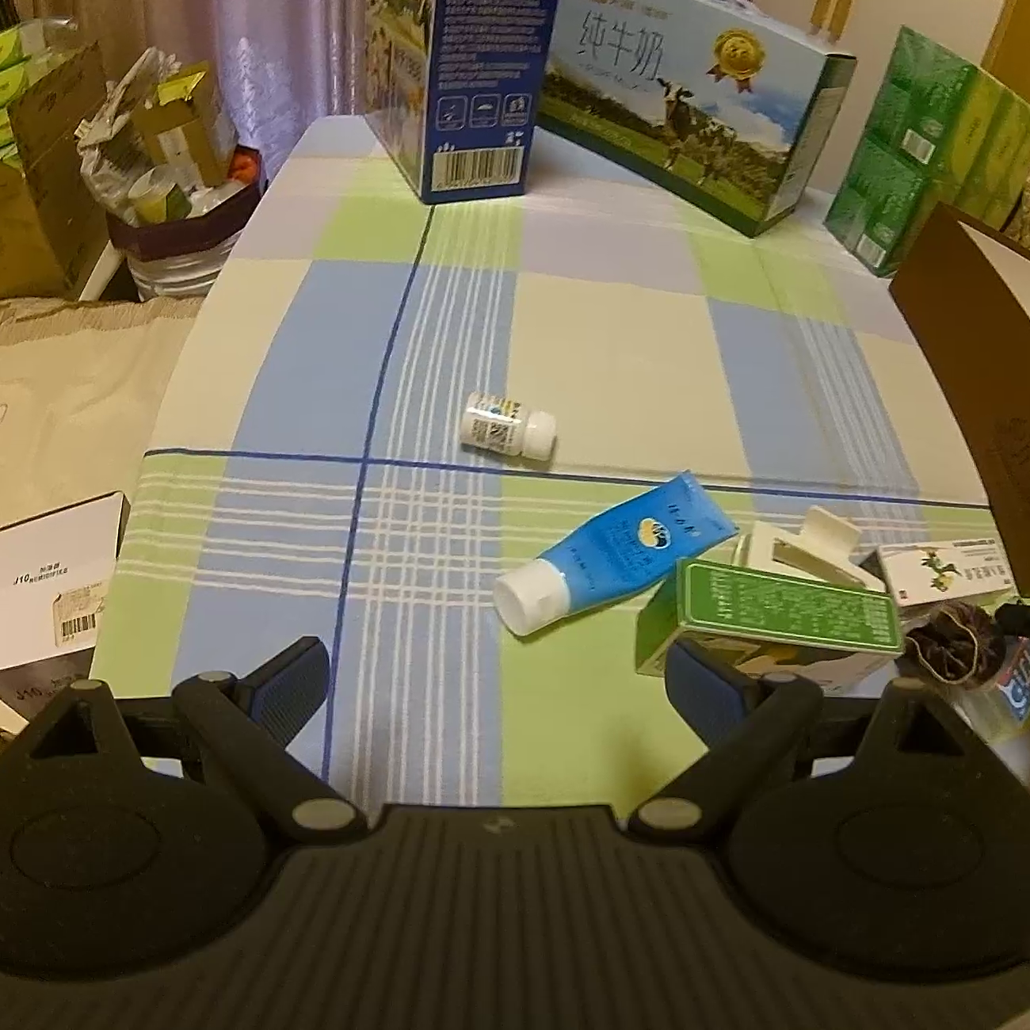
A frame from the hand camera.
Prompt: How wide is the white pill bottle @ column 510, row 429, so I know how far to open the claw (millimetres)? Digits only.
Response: 28

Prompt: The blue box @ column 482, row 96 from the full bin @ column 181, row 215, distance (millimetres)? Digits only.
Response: 674

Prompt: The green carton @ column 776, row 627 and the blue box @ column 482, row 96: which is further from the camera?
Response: blue box

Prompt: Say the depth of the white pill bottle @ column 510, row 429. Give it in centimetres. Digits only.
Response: 29.7

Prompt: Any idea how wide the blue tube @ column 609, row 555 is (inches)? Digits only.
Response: 1.7

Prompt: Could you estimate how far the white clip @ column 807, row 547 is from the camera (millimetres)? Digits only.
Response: 277

